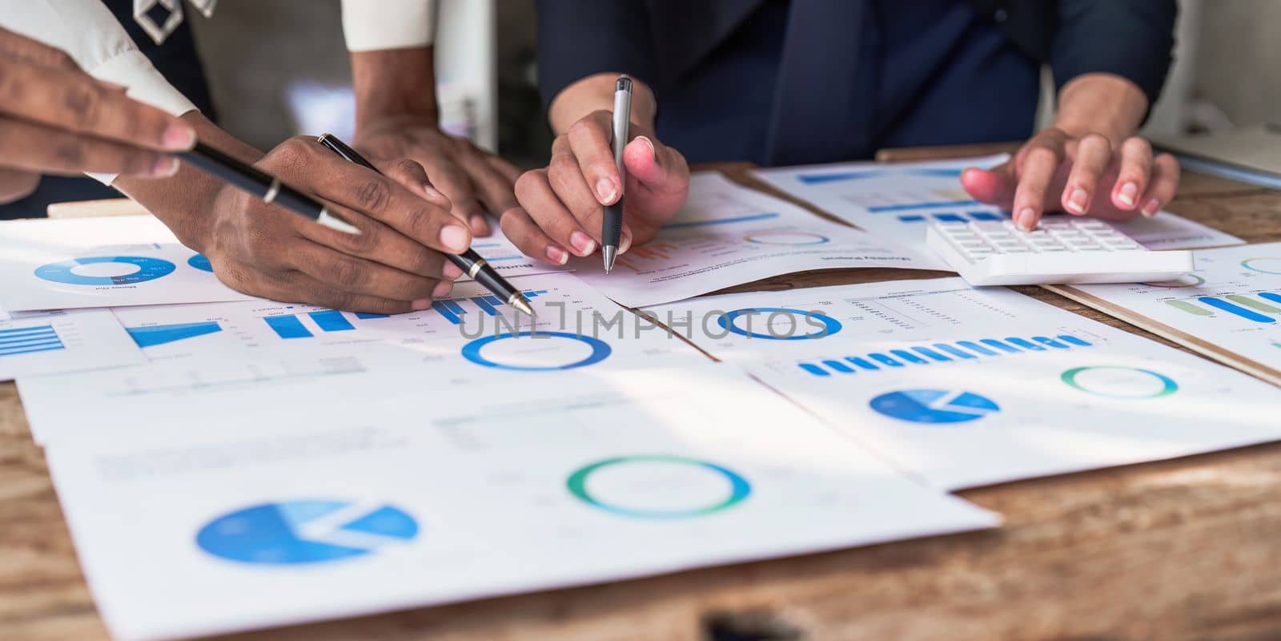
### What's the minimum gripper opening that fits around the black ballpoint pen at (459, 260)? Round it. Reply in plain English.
Something like 0.01 m.

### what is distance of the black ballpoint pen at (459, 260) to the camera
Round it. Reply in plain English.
Close to 0.73 m.

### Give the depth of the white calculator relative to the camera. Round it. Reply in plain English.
Somewhere near 0.77 m.

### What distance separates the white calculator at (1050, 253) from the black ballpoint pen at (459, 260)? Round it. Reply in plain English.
That's roughly 0.28 m.

